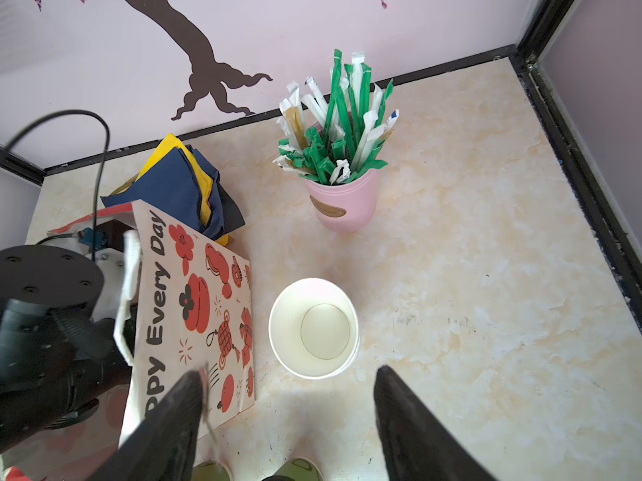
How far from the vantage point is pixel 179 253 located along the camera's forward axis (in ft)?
0.842

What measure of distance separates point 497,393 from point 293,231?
1.151ft

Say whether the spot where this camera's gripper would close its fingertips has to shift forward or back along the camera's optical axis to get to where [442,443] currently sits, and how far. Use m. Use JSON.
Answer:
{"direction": "back", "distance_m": 0.029}

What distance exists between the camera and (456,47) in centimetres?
54.9

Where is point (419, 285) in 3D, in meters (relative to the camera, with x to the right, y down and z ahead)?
(0.144, 0.062, 0.431)

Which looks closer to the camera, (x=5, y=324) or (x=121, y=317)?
(x=5, y=324)

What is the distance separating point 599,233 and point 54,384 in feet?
2.050

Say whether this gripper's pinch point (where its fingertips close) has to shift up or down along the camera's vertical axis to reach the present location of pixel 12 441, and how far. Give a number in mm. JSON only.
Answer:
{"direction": "down", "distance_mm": 71}

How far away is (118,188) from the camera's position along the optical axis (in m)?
0.506

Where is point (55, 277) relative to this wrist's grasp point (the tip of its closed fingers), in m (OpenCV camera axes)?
(-0.146, -0.025, 0.048)

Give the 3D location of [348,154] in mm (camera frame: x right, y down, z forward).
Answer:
(33, -105, 353)

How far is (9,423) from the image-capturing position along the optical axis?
144 mm

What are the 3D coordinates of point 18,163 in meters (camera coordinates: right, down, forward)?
(-0.799, -0.190, 0.606)

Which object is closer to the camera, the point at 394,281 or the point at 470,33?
the point at 394,281

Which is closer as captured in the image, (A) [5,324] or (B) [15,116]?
(A) [5,324]

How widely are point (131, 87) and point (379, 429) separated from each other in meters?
0.684

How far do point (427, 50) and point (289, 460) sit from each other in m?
0.699

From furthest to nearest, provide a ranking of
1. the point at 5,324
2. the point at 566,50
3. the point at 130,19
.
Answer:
the point at 566,50 → the point at 130,19 → the point at 5,324

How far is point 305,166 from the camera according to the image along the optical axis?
0.299m

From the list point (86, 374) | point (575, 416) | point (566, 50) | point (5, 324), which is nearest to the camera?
point (5, 324)

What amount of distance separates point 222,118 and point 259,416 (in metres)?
0.569

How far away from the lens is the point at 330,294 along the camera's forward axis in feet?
1.016

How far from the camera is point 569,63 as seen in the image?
501 millimetres

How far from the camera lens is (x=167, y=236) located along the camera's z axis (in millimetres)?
242

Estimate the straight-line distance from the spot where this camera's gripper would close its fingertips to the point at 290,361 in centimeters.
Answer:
19.8

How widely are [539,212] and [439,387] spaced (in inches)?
10.97

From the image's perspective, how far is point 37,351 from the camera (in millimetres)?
137
